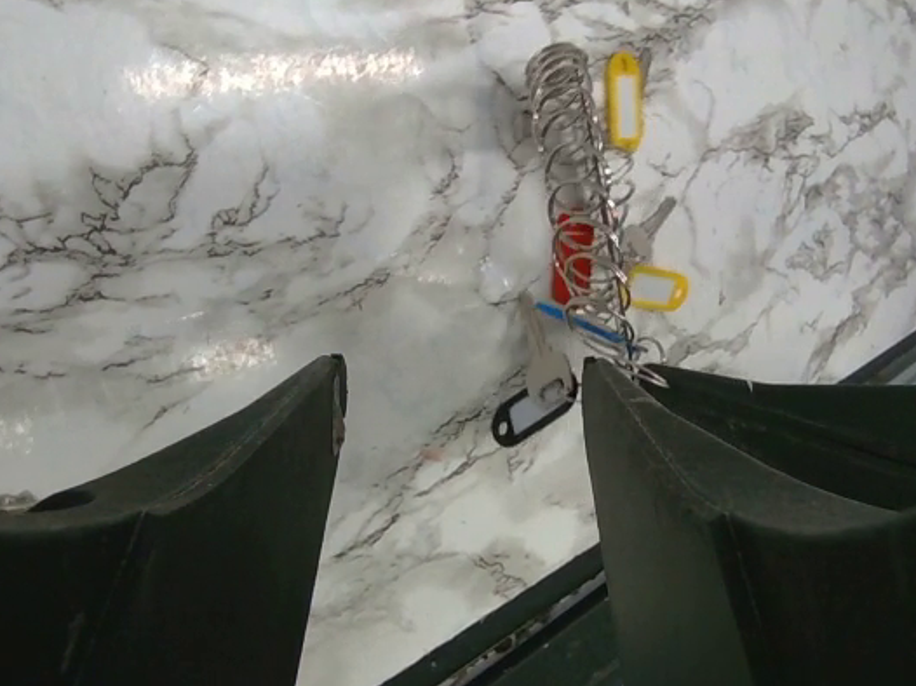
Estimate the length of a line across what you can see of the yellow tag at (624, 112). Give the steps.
True size: about 4.7 cm
Edges: (623, 52), (626, 150)
Size in pixels = sqrt((626 - 623)^2 + (150 - 52)^2) = 98 px
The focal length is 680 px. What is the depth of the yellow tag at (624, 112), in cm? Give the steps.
Depth = focal length * true size / size in pixels = 680 * 4.7 / 98 = 32.6 cm
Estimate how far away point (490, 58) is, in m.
0.28
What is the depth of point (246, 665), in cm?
8.9
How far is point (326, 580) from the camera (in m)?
0.26
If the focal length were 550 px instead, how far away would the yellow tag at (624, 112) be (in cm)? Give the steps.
Depth = focal length * true size / size in pixels = 550 * 4.7 / 98 = 26.4 cm
